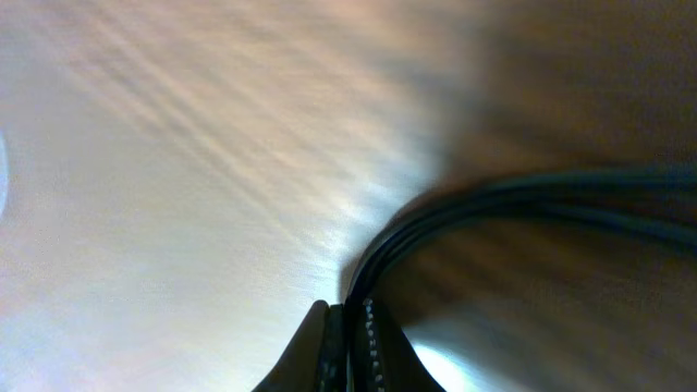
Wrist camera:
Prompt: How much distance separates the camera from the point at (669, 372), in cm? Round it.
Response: 7 centimetres, roughly.

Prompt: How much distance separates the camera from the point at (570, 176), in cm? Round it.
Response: The depth is 7 centimetres.

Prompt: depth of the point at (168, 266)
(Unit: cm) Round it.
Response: Estimated at 14 centimetres.

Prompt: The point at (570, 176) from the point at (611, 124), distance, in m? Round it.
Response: Just about 0.01 metres.

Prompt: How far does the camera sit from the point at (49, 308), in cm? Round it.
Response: 21 centimetres from the camera.

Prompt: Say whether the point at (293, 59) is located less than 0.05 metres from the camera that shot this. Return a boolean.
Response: false

